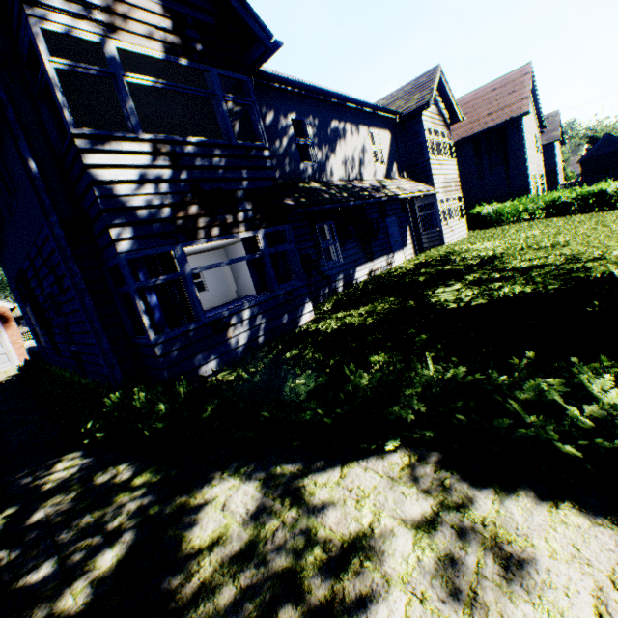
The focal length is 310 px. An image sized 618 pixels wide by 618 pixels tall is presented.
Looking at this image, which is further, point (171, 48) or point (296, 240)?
point (296, 240)

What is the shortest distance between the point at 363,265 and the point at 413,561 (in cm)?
1090

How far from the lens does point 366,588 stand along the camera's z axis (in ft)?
7.22

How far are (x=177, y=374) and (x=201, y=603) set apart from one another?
385cm

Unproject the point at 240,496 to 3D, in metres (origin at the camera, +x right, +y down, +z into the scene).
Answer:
(-0.73, 2.02, 3.33)

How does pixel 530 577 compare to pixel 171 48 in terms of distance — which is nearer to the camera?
pixel 530 577

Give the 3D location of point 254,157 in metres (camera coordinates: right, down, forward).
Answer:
(-1.29, -3.58, 7.32)

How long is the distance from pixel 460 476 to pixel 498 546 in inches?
25.9

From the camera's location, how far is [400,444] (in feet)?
11.4

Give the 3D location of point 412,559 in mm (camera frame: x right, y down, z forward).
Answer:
(780, 1883, 2322)

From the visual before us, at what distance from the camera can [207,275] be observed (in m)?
18.4

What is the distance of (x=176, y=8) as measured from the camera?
6137 millimetres

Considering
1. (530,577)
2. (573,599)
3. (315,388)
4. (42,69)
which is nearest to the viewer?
(573,599)

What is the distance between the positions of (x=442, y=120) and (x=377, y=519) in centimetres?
2006

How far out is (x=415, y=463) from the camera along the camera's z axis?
10.4 ft

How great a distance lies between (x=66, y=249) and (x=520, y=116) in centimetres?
2848

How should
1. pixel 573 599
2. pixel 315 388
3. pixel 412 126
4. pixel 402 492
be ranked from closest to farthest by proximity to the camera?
pixel 573 599 < pixel 402 492 < pixel 315 388 < pixel 412 126

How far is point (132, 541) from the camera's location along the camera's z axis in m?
3.13

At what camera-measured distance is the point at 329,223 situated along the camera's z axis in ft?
36.3

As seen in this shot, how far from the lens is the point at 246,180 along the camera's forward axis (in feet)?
23.3

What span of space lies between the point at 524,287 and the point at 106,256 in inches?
339

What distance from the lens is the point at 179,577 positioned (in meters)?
2.60

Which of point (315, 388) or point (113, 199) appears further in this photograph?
point (113, 199)
